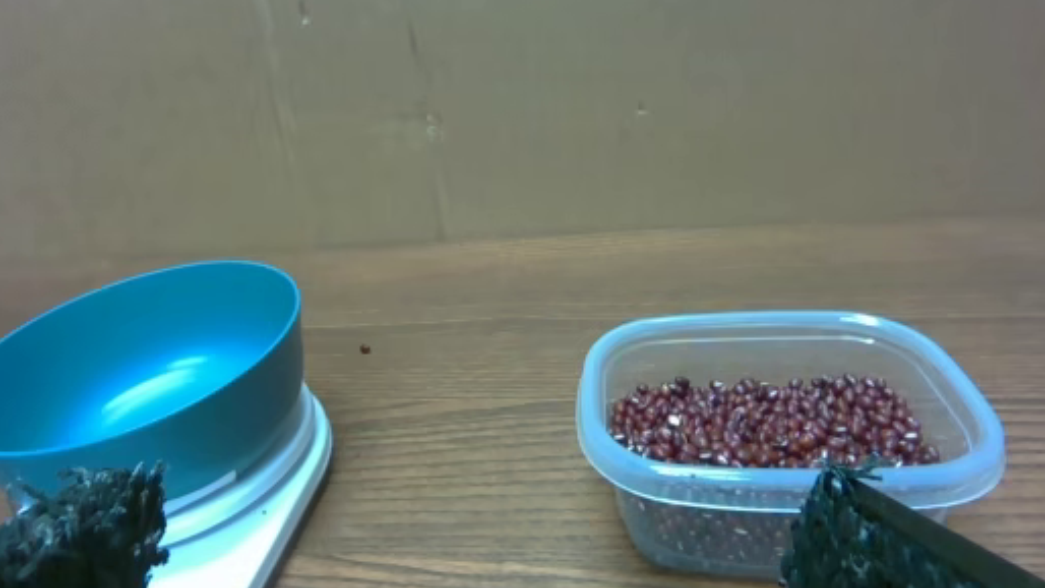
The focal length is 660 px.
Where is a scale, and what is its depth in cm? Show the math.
Location: (236, 519)
Endpoints: (195, 490), (292, 547)
Size in the image = √((292 − 195)² + (547 − 490)²) = 113 px
True size ≈ 5.3 cm
Depth = focal length × true size / size in the image = 660 × 5.3 / 113 = 31.0 cm
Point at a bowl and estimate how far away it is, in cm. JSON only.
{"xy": [147, 377], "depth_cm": 39.6}
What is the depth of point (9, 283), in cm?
70.4
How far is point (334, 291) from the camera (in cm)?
58.1
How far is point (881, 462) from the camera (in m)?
0.27
